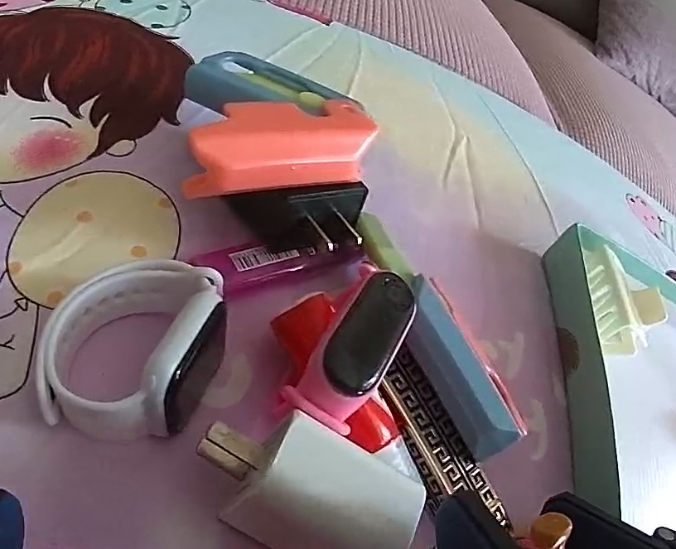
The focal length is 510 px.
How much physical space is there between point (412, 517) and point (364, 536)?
0.01 m

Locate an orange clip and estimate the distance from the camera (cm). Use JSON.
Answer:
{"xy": [279, 146], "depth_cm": 15.3}

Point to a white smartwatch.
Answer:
(138, 353)

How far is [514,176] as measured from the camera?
0.31m

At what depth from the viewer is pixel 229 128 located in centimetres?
14.7

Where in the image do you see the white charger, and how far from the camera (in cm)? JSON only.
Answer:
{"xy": [325, 499], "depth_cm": 11.0}

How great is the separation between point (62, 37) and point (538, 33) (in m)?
0.73

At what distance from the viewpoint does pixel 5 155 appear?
169 mm

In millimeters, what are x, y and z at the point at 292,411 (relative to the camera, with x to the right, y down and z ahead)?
(-11, 34, 123)

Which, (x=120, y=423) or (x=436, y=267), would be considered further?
(x=436, y=267)

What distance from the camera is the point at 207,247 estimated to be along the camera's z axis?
18.6 centimetres

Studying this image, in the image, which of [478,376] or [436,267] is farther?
[436,267]

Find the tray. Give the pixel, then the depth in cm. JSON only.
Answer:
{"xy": [573, 353], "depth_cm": 22.3}

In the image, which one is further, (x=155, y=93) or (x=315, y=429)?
(x=155, y=93)

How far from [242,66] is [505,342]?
16.4cm

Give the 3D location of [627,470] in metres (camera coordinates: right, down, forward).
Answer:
(0.150, 0.088, 0.212)

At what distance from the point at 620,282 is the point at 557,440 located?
0.09 metres

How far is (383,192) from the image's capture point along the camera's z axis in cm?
24.2

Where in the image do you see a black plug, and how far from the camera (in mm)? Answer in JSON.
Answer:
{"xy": [300, 216], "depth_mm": 178}

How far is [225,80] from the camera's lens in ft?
0.60

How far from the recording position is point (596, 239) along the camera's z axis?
0.840ft

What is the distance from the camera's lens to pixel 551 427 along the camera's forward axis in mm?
209
